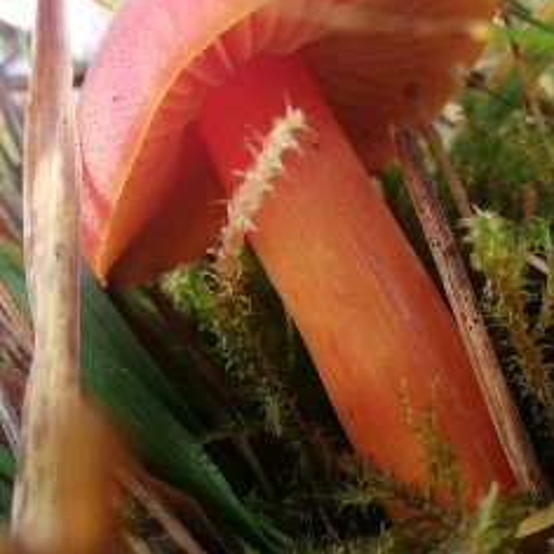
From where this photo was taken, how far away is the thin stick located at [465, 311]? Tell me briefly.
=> Roughly 15.8 cm.
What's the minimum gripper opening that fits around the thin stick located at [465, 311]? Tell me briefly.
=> Around 0.2 cm, I'd say.
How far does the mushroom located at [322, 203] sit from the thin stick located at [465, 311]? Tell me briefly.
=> Just about 1.9 cm.
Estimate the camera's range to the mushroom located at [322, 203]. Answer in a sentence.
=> Its depth is about 16.2 cm.
